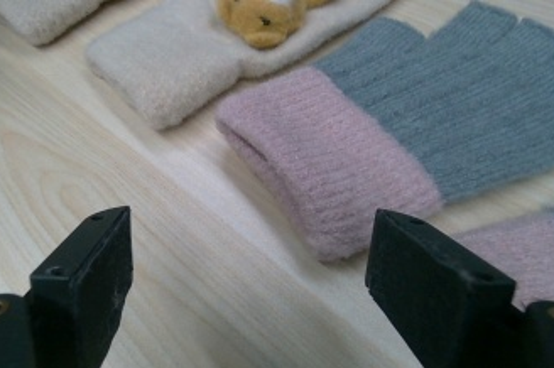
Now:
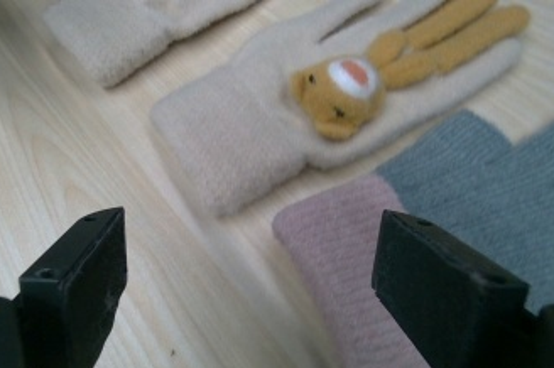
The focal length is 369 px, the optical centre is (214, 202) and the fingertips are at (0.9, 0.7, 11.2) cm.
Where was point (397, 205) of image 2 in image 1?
[331, 87]
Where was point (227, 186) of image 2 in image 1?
[166, 94]
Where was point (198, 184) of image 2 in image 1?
[138, 97]
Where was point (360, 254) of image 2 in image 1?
[303, 125]
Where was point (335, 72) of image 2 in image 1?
out of view
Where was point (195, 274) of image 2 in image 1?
[145, 187]
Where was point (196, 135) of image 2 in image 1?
[131, 57]
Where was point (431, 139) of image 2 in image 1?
[354, 40]
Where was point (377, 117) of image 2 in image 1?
[302, 27]
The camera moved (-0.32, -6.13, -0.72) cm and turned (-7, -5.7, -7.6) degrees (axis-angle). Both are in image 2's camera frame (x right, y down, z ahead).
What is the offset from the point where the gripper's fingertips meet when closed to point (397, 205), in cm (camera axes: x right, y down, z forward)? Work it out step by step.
Match in image 1: (331, 87)
Lens distortion: small
With the camera's turn undone = (331, 87) rotated by (7, 5.7, 7.6) degrees = (398, 50)
Shift in y = 50 - 205 = -155 px
Pixels from centre = 50 - 202 = -152 px
Depth = (focal length × move down - pixels from centre × move ahead) / shift = (369 × (-6.13) - (-152) × (-0.72)) / (-155) = (-2261.97 - 109.44) / (-155) = -2371.41 / (-155) = 15.3 cm
Right of the camera = (x - centre x) × depth / focal length = (397 - 214) × 15.3 / 369 = 7.6 cm
Down from the camera = (y - centre y) × depth / focal length = (205 - 202) × 15.3 / 369 = 0.1 cm
From the fingertips = (right, down, depth) - fingertips = (7.6, 0.1, 15.3) - (0.9, 0.7, 11.2) = (6.7, -0.6, 4.1) cm
Would closing now pinch that exact spot? no
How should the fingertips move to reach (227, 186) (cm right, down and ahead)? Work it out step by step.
Match in image 1: (166, 94)
Lens distortion: small
With the camera's turn undone = (166, 94) rotated by (7, 5.7, 7.6) degrees = (220, 41)
Shift in y = 41 - 186 = -145 px
Pixels from centre = 41 - 202 = -161 px
Depth = (focal length × move down - pixels from centre × move ahead) / shift = (369 × (-6.13) - (-161) × (-0.72)) / (-145) = (-2261.97 - 115.92) / (-145) = -2377.89 / (-145) = 16.4 cm
Right of the camera = (x - centre x) × depth / focal length = (227 - 214) × 16.4 / 369 = 0.6 cm
Down from the camera = (y - centre y) × depth / focal length = (186 - 202) × 16.4 / 369 = -0.7 cm
From the fingertips = (right, down, depth) - fingertips = (0.6, -0.7, 16.4) - (0.9, 0.7, 11.2) = (-0.3, -1.4, 5.2) cm
Would closing now pinch that exact spot? no
